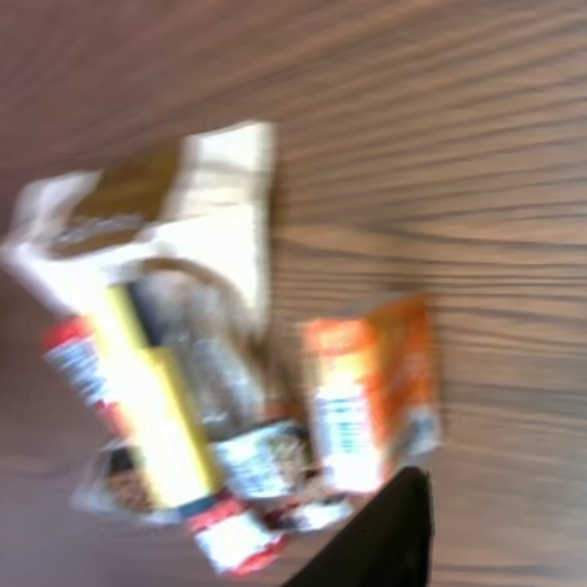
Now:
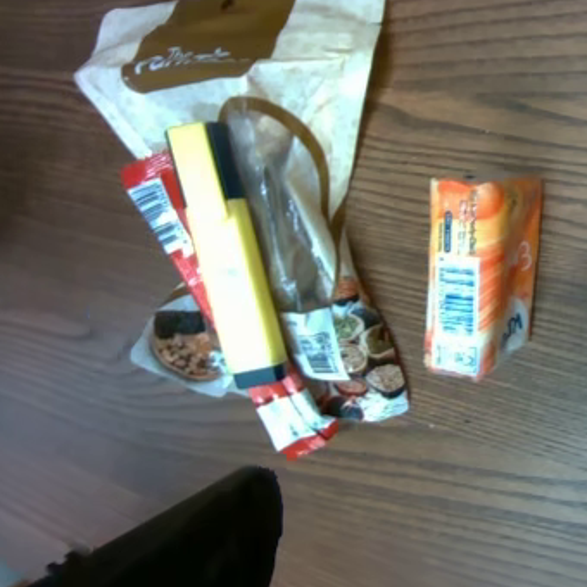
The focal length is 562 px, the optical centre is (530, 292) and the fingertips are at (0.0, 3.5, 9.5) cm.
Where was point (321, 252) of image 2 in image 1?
[248, 380]
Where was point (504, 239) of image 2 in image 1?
[386, 363]
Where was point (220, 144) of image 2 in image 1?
[135, 301]
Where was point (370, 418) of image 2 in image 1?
[316, 526]
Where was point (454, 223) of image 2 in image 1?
[332, 359]
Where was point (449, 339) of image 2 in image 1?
[348, 460]
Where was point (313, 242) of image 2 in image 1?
[236, 373]
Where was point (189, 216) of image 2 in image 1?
[111, 369]
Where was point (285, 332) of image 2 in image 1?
[216, 461]
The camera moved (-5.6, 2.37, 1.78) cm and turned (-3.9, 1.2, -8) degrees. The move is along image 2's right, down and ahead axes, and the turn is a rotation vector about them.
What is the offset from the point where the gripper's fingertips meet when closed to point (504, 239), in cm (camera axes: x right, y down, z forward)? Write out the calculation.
In image 1: (386, 363)
Lens distortion: small
Corrected for the turn = (386, 363) rotated by (3.9, -1.2, 8) degrees = (368, 303)
Disparity in x = 368 - 504 = -136 px
Pixels from centre = 368 - 530 = -162 px
Depth = (focal length * move right - pixels from centre * move ahead) / disparity = (562 * (-5.6) - (-162) * 1.78) / (-136) = (-3147.2 - (-288.36)) / (-136) = -2858.84 / (-136) = 21.0 cm
Right of the camera = (x - centre x) * depth / focal length = (504 - 530) * 21.0 / 562 = -1.0 cm
Down from the camera = (y - centre y) * depth / focal length = (239 - 292) * 21.0 / 562 = -2.0 cm
Offset = (right, down, depth) - fingertips = (-1.0, -2.0, 21.0) - (0.0, 3.5, 9.5) = (-1.0, -5.5, 11.5) cm
Would the fingertips close on that exact spot? no
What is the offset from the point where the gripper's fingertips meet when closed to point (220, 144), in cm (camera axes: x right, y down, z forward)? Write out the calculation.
In image 1: (135, 301)
Lens distortion: small
Corrected for the turn = (135, 301) rotated by (3.9, -1.2, 8) degrees = (121, 206)
Disparity in x = 121 - 220 = -99 px
Pixels from centre = 121 - 530 = -409 px
Depth = (focal length * move right - pixels from centre * move ahead) / disparity = (562 * (-5.6) - (-409) * 1.78) / (-99) = (-3147.2 - (-728.02)) / (-99) = -2419.18 / (-99) = 24.4 cm
Right of the camera ≈ -13.6 cm
Down from the camera ≈ -6.5 cm
Offset = (right, down, depth) - fingertips = (-13.6, -6.5, 24.4) - (0.0, 3.5, 9.5) = (-13.6, -10.0, 14.9) cm
Would the fingertips close on that exact spot? no
